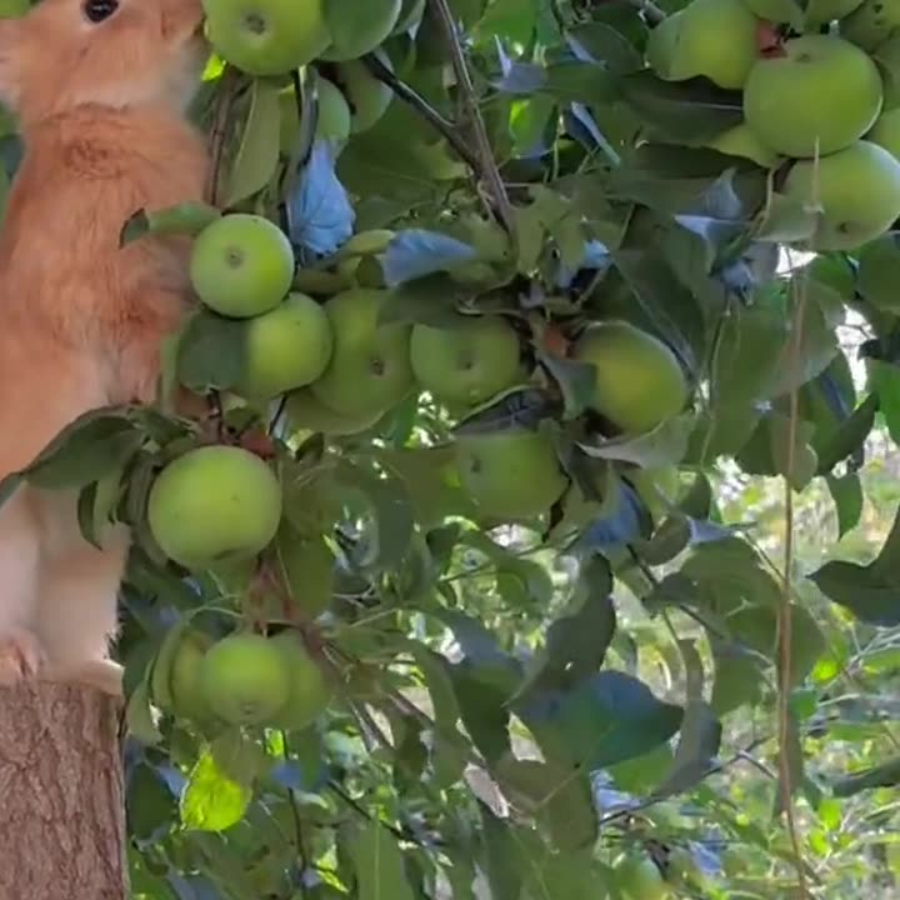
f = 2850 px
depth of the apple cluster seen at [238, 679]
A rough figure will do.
1.2 meters.
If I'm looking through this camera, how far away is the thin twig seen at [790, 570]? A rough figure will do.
1.3 meters.
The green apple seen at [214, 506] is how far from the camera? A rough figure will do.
1.2 meters.
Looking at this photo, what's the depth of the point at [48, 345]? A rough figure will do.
1.6 meters.
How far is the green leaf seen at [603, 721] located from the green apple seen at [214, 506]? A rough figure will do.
0.2 meters.
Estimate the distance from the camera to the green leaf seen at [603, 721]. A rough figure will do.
1.2 meters.
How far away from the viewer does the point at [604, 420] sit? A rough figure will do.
1.2 meters.
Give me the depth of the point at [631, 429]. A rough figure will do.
1.1 meters.
